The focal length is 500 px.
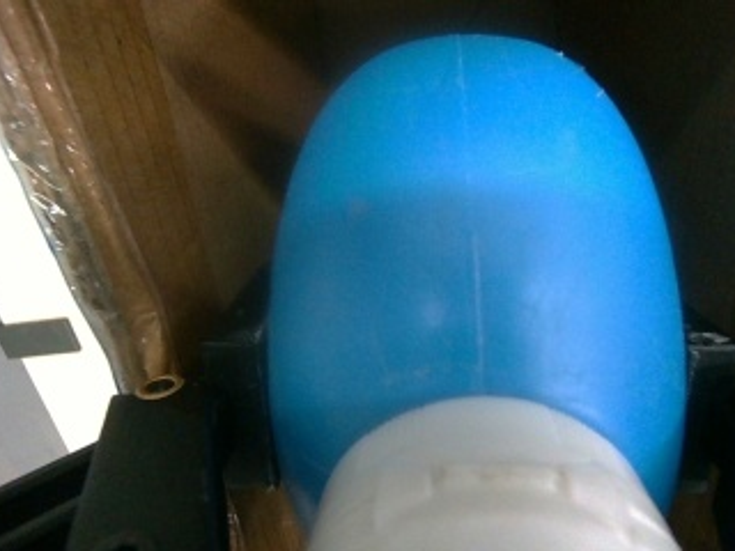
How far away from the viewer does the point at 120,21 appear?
0.218 feet

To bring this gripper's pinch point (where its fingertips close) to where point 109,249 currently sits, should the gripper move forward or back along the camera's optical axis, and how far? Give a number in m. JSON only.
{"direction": "back", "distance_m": 0.052}

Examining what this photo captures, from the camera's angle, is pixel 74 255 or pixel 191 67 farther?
pixel 191 67

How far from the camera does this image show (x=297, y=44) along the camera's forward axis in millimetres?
159

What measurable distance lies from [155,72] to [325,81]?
0.419 ft

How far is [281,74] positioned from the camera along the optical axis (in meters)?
0.14

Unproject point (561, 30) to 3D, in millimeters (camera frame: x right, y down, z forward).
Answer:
(67, -85, 168)

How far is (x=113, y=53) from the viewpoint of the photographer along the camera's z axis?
0.07m

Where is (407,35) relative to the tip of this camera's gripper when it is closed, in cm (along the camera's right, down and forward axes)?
(-0.1, -10.1, 8.0)

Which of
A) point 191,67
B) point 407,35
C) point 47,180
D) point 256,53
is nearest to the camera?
point 47,180

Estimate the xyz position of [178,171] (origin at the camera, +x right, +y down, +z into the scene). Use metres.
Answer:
(-0.029, -0.016, 0.079)

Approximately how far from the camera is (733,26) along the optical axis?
8.3 cm

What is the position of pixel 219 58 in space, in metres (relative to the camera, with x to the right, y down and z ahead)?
(-0.028, -0.042, 0.098)

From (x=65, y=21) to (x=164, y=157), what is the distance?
0.071ft

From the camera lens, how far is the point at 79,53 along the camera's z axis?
59 mm

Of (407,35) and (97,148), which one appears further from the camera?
(407,35)

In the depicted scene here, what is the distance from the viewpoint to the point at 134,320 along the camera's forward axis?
0.07 m

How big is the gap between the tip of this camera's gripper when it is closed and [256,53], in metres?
0.07

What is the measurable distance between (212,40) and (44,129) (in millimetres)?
51

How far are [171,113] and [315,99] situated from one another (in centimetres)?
10.3

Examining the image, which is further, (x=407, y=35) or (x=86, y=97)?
(x=407, y=35)

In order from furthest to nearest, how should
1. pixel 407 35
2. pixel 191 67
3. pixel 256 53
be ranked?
1. pixel 407 35
2. pixel 256 53
3. pixel 191 67

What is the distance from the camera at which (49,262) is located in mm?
271

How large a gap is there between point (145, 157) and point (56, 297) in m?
0.25

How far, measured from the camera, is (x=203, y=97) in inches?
3.54
